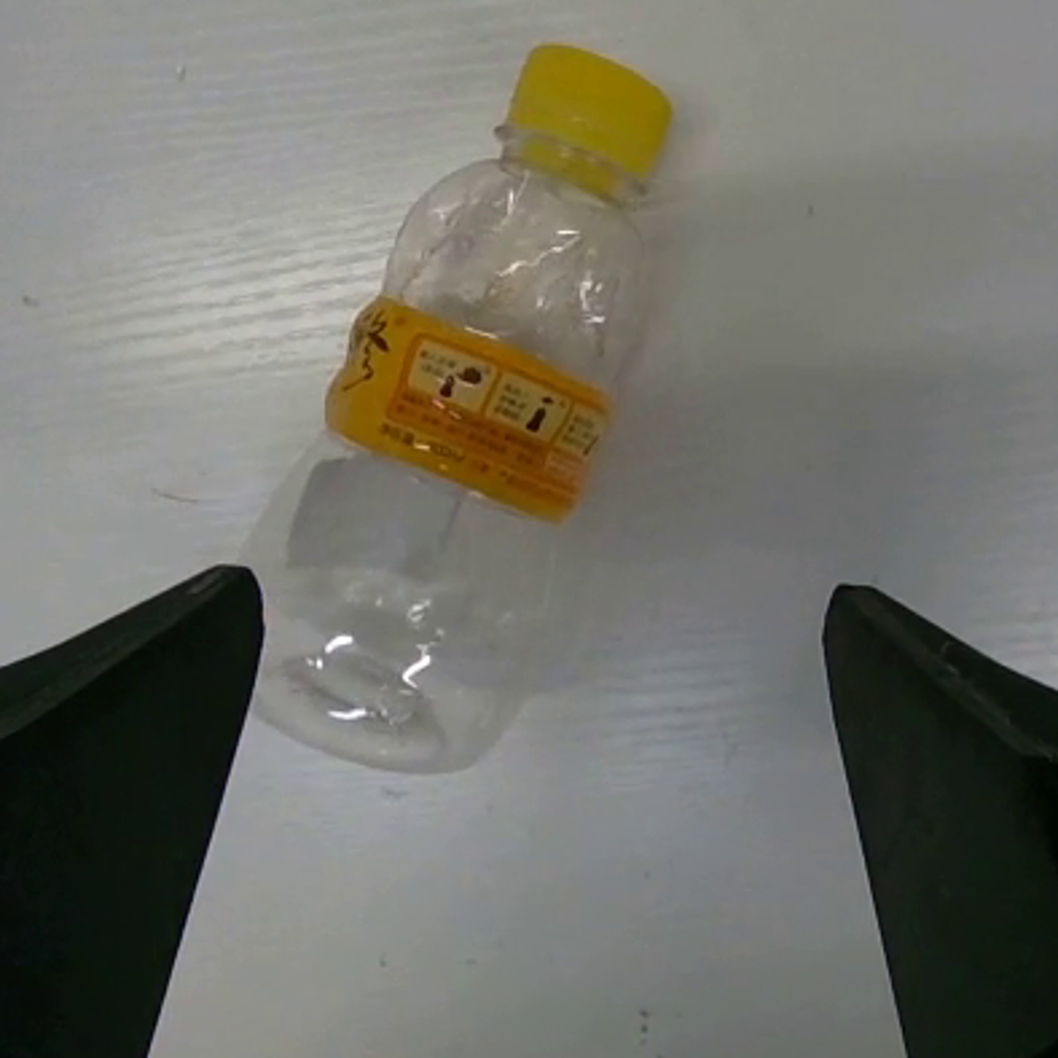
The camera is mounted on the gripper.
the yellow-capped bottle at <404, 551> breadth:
5.3 cm
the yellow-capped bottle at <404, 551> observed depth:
25.7 cm
